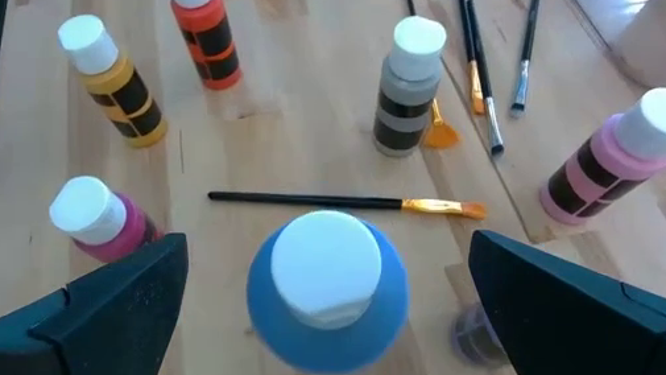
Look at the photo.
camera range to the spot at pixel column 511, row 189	292 mm
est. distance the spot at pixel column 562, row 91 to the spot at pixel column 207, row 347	304 mm
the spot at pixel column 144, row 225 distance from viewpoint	213 mm
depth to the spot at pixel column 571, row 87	329 mm
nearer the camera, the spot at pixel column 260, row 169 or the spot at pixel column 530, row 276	The spot at pixel column 530, row 276
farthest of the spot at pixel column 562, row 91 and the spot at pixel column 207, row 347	The spot at pixel column 562, row 91
